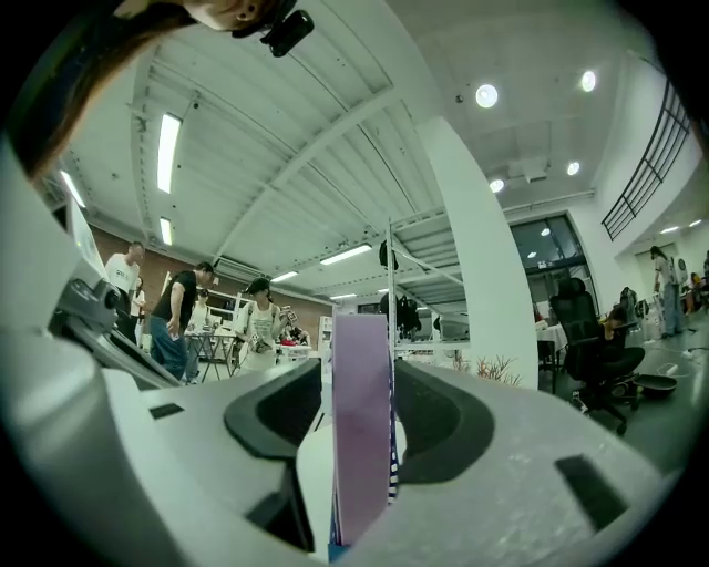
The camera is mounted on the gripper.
> How far away from the viewer does pixel column 283, row 370 sit in centimeters?
7.3 centimeters
> Is pixel column 343, row 230 farther from the camera than pixel column 390, row 289, or is it the other way around?
pixel column 343, row 230
> What is the distance between pixel column 283, row 370 and pixel column 390, row 289, measured point to point in centimeters?
104.4 centimeters
> Compute the depth of pixel column 469, row 276 in camera coordinates. [centimeters]
62.1 centimeters
> Does the gap between the lens and pixel column 447, row 271 exceed 72 centimeters?
yes
> What's the depth of pixel column 417, row 210 in this frame in centimeters?
246.4 centimeters
> Depth to pixel column 382, row 219, please. [centimeters]
273.1 centimeters
> dist pixel column 447, row 271 to pixel column 343, row 230 in centimeters?
243.0 centimeters
